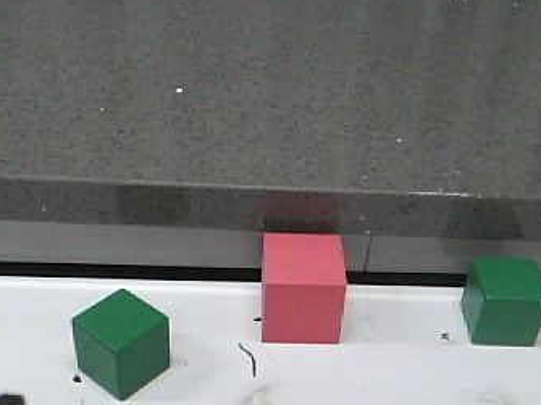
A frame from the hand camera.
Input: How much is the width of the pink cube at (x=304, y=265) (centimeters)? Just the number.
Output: 5.7
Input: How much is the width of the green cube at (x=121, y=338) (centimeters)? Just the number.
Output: 7.1
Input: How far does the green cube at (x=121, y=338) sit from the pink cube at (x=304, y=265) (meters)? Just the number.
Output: 0.142
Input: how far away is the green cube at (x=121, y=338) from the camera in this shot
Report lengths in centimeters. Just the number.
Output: 52.9
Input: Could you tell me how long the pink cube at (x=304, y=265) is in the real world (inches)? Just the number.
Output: 3.2
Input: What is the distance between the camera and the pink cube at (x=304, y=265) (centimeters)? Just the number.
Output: 57.6
